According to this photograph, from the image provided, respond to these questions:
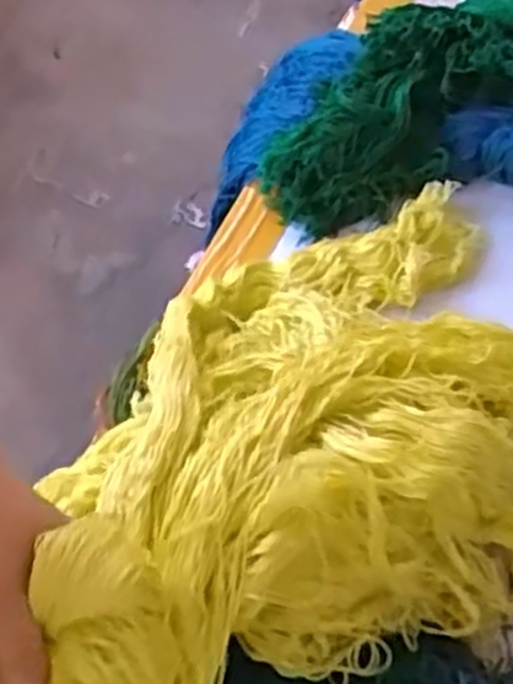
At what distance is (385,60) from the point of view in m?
0.698

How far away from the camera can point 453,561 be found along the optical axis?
48.8cm

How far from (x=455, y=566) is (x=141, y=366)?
0.764 feet

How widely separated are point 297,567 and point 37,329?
3.288 feet

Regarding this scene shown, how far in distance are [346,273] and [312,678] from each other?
280 millimetres

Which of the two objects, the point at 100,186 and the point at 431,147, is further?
the point at 100,186

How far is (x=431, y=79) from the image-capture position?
685mm

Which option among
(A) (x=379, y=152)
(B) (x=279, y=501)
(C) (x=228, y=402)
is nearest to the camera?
(B) (x=279, y=501)

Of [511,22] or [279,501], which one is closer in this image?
[279,501]

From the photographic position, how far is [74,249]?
1.526 m

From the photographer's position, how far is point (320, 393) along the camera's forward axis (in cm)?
49.4

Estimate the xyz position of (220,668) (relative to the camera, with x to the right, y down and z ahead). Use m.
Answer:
(-0.019, 0.157, 0.454)

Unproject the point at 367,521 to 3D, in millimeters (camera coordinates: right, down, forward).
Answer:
(53, 85, 453)

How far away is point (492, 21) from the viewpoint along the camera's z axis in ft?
2.276

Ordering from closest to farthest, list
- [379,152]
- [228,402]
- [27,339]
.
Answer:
[228,402], [379,152], [27,339]

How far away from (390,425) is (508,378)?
0.085 meters

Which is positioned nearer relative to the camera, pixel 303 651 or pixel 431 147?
pixel 303 651

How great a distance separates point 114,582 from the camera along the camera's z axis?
0.397 m

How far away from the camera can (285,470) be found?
17.71 inches

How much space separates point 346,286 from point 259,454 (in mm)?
208

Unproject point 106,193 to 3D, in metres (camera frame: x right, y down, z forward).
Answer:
(-0.267, -0.264, 1.567)

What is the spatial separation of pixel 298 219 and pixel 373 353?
0.187m

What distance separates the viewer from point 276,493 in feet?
1.470
